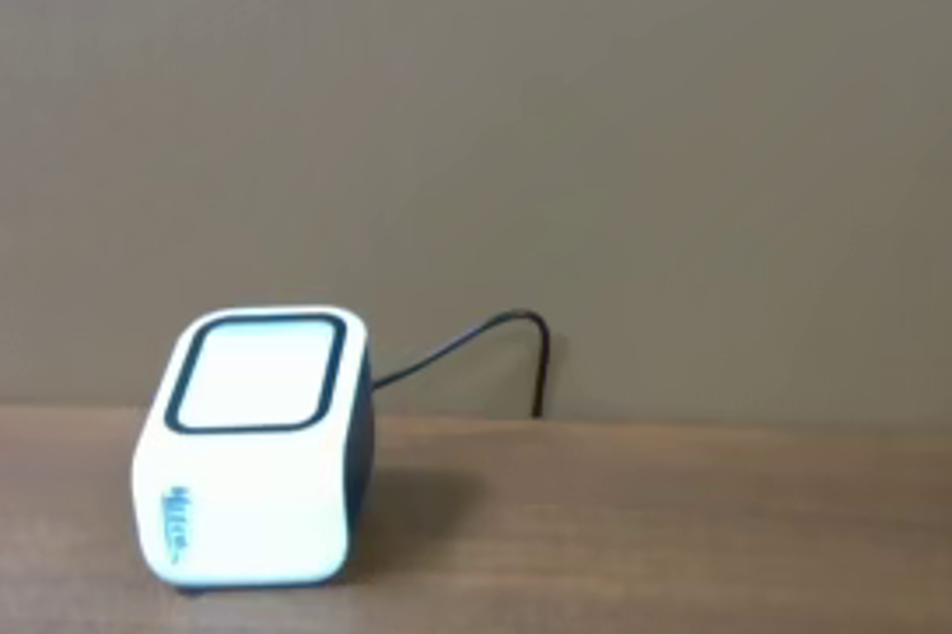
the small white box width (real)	96 millimetres
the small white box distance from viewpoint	471 millimetres
